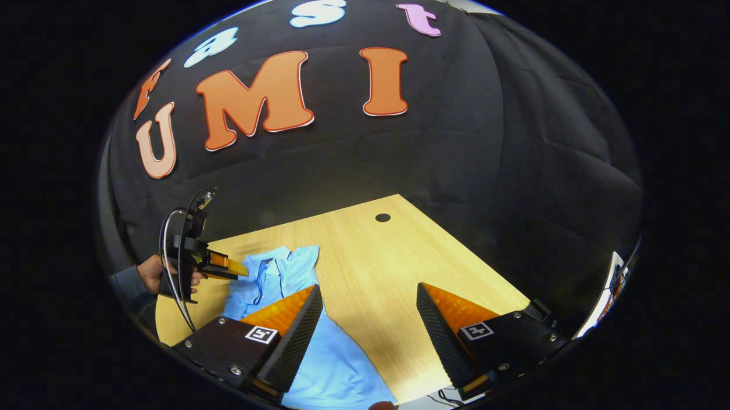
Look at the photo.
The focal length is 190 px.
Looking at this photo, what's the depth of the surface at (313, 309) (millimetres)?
Approximately 116 millimeters
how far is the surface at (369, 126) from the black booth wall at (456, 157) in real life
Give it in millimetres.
Approximately 373 millimeters
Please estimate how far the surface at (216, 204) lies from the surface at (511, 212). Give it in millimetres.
Approximately 1163 millimeters
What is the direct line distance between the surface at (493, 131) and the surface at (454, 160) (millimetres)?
Approximately 247 millimeters
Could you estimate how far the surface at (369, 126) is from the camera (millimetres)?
Approximately 545 millimeters
